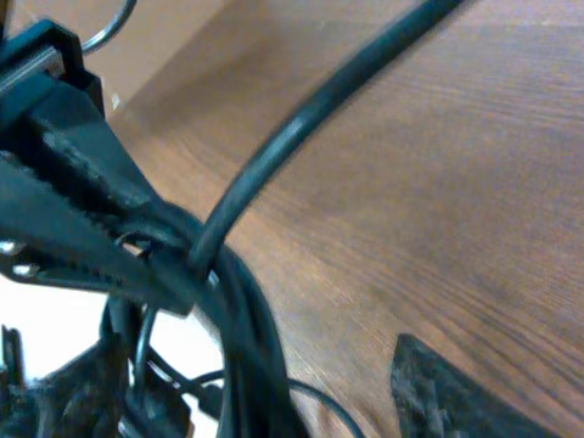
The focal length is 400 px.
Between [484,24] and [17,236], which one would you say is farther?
[484,24]

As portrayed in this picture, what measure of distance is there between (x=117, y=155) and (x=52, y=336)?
0.422 metres

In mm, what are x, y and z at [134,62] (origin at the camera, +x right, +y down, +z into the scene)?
(-317, -315, 768)

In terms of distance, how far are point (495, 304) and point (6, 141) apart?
25.4 centimetres

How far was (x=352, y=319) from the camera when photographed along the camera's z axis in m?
0.279

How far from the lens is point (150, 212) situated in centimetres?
12.5

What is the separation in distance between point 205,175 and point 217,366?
246 mm

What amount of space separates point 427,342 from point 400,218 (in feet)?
0.320

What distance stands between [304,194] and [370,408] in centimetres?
19.6

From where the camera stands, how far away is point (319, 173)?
38.2 cm

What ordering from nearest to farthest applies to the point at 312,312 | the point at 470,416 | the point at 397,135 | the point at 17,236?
the point at 470,416, the point at 17,236, the point at 312,312, the point at 397,135

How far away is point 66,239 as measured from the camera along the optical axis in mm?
109

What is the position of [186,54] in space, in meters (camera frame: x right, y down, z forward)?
(-0.212, -0.331, 0.776)

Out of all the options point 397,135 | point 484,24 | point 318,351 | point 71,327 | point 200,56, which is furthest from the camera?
point 200,56

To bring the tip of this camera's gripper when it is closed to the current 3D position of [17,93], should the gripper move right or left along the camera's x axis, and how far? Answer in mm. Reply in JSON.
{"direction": "left", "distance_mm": 80}

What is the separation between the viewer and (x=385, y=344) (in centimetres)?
25.9

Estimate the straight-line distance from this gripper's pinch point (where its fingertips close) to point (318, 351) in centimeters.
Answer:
19.4

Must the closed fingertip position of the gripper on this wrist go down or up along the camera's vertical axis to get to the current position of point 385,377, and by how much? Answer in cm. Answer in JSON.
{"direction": "down", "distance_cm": 6.3}

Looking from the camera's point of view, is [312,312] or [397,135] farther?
[397,135]

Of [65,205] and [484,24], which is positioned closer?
[65,205]

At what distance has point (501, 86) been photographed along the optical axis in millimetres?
336

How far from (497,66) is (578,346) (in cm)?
24.1

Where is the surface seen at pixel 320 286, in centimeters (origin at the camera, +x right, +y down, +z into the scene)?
(2.1, 5.2, 30.7)

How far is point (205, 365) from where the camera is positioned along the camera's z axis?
315 millimetres

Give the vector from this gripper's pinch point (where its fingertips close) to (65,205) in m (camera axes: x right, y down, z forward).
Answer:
(-0.060, -0.039, 0.018)

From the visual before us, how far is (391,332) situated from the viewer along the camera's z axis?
10.28 inches

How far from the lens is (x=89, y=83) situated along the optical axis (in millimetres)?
153
